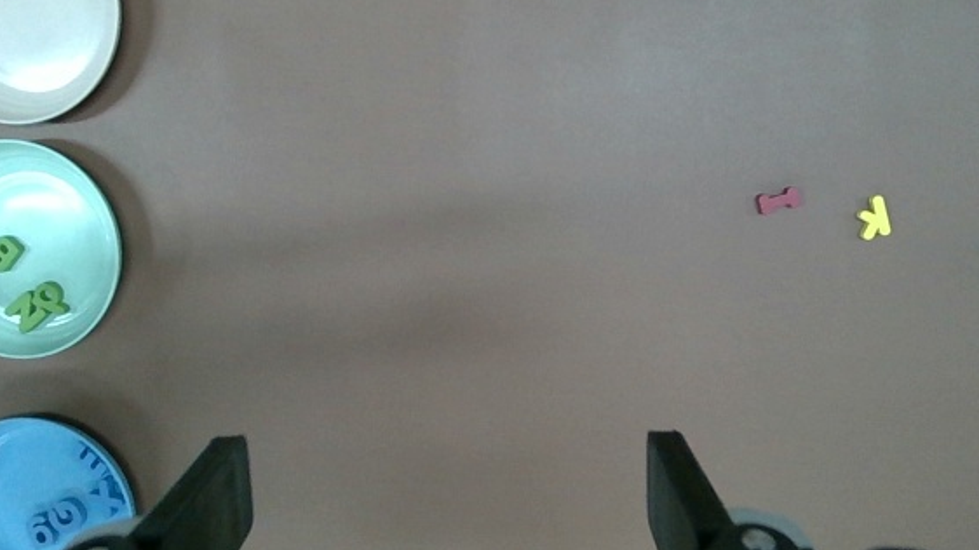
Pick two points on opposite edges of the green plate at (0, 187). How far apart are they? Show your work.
Physical size ≈ 19.6 cm
Opposite edges: (27, 143), (27, 357)
Size in the image = 357 − 143 = 214 px
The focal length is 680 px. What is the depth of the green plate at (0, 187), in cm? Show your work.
Depth = focal length × physical size / size in the image = 680 × 19.6 / 214 = 62.3 cm
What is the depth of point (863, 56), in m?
0.542
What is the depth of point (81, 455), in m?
0.624
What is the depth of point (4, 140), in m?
0.593
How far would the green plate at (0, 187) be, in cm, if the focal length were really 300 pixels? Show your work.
Depth = focal length × physical size / size in the image = 300 × 19.6 / 214 = 27.5 cm
